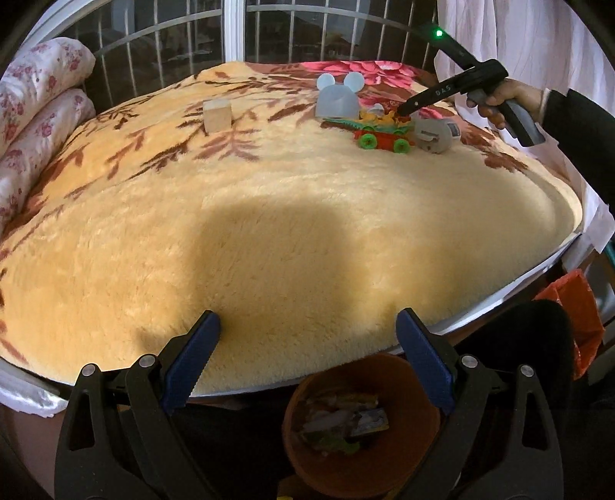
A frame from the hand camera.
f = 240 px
* **greater camera distance (the point at [259, 79], the point at [198, 148]):** The point at [259, 79]
* **the point at [344, 155] depth estimate:** 21 centimeters
* **farther from viewpoint the point at [313, 70] vs the point at [237, 264]:** The point at [313, 70]
* **proximity winner the point at [402, 64] vs the point at [231, 149]:** The point at [231, 149]
* **est. distance the point at [237, 264] to the point at [231, 149]:** 17 centimeters
